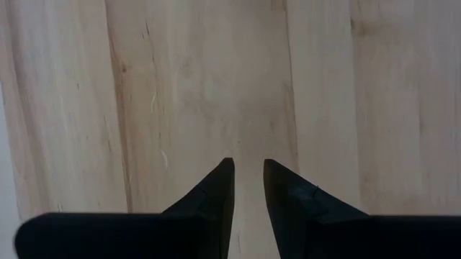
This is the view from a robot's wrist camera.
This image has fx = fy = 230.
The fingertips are 7 centimetres off the tabletop.
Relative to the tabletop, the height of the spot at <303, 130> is 0 centimetres.
